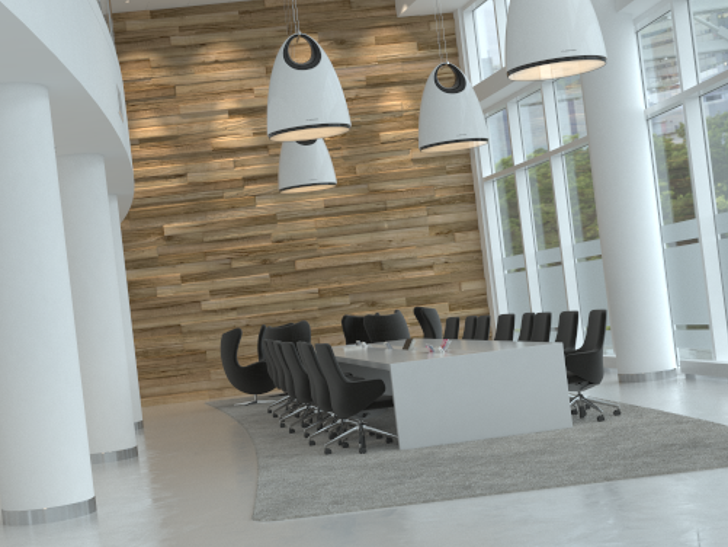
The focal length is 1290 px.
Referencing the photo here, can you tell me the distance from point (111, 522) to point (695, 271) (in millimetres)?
8745

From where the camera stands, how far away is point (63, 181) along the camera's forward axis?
504 inches

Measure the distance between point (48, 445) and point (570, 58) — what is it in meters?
5.33

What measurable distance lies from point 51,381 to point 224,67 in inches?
542

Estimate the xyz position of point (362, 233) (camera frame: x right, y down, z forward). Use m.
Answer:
(-0.03, -0.69, 22.22)

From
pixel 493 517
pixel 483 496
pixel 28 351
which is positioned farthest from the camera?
pixel 28 351

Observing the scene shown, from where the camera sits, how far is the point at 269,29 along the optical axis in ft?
72.7

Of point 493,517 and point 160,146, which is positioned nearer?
point 493,517

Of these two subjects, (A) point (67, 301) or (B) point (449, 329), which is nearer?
(A) point (67, 301)

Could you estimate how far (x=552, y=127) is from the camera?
19.2 metres

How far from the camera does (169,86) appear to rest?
863 inches

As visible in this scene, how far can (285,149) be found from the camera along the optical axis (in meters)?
19.0

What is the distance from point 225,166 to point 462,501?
1479cm

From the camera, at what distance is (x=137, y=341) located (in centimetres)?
2168

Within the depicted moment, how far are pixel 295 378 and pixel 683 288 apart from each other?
5.04m

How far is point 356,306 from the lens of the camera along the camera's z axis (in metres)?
22.2

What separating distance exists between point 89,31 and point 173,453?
15.1 ft

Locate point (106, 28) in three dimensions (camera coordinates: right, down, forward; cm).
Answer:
(-243, -231, 1213)

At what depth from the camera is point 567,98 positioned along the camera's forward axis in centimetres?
1869

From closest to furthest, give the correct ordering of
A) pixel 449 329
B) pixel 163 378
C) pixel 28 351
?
pixel 28 351 → pixel 449 329 → pixel 163 378

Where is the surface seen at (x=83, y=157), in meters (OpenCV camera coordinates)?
(-2.82, -1.16, 12.87)

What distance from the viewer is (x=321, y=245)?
22139mm
